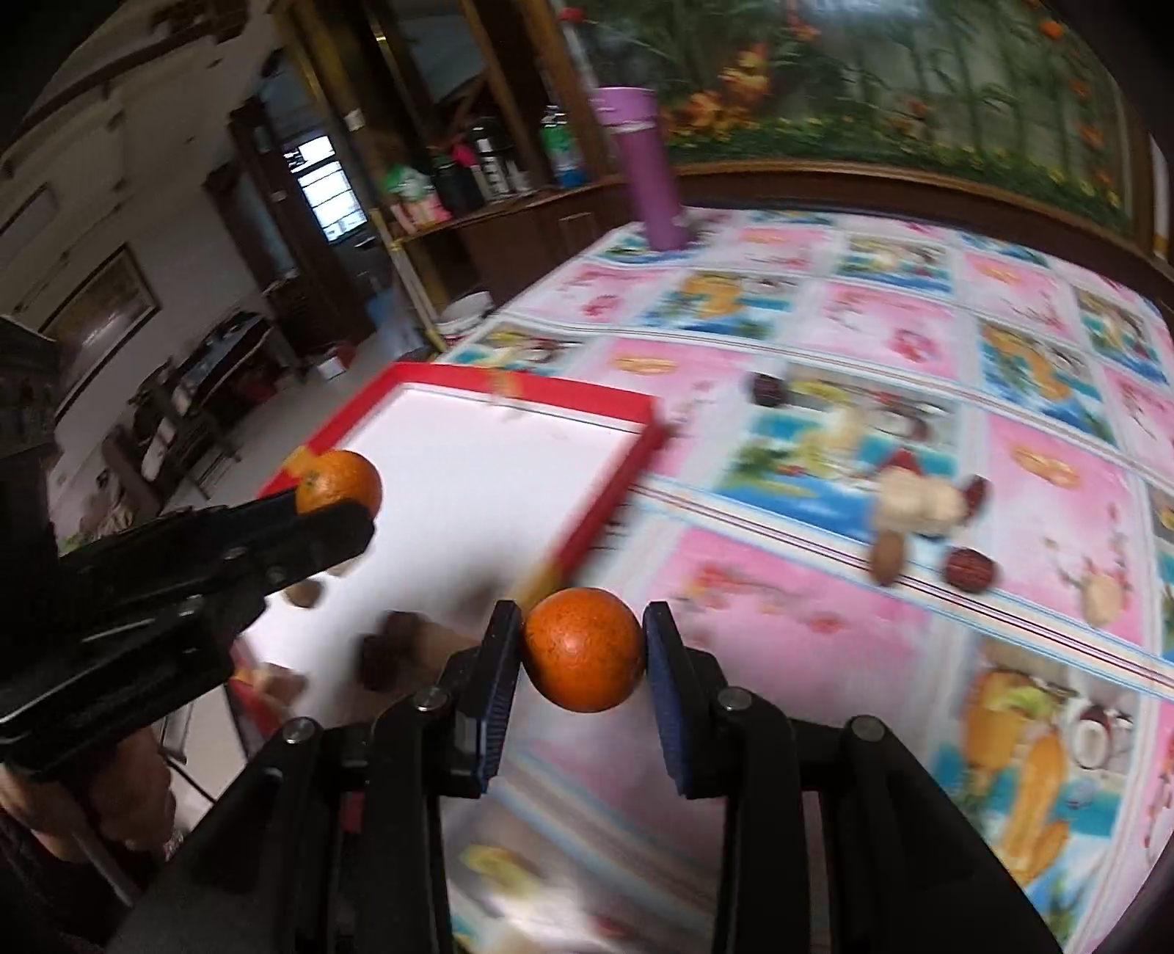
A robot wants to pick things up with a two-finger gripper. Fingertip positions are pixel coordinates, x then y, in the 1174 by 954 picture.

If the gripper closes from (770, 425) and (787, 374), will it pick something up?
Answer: Yes

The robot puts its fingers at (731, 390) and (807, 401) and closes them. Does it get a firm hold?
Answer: Yes

